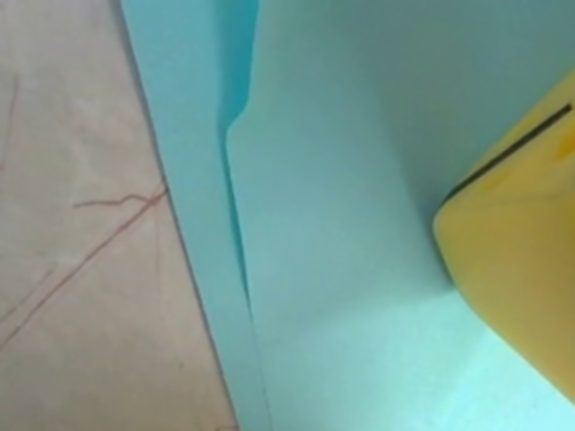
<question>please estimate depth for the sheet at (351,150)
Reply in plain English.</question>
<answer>From where the picture was taken, the sheet at (351,150) is about 3.5 inches away.</answer>
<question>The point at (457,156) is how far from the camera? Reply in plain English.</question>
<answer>Relative to the camera, the point at (457,156) sits at a depth of 3.8 inches.</answer>
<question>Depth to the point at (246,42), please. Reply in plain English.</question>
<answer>By my estimate, the point at (246,42) is 3.3 inches from the camera.</answer>
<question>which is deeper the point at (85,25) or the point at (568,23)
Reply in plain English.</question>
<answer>Of the point at (85,25) and the point at (568,23), the more distant from the viewpoint is the point at (568,23).</answer>
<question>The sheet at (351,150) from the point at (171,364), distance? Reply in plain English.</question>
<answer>The real-world distance between the sheet at (351,150) and the point at (171,364) is approximately 1.3 inches.</answer>
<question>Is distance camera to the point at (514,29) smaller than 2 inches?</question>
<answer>Nope</answer>
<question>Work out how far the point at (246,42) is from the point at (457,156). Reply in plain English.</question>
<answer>Measured in 3D, the distance from the point at (246,42) to the point at (457,156) is 1.3 inches.</answer>
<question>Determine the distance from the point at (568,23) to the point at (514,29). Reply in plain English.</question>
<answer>The distance of the point at (568,23) from the point at (514,29) is about 0.4 inches.</answer>
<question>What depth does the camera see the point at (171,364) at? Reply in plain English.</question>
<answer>The image puts the point at (171,364) at a depth of 3.2 inches.</answer>
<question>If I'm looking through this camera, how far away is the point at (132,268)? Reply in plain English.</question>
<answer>From the lens, the point at (132,268) is about 3.1 inches away.</answer>
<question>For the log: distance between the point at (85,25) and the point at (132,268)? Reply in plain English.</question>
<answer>The point at (85,25) and the point at (132,268) are 1.0 inches apart.</answer>
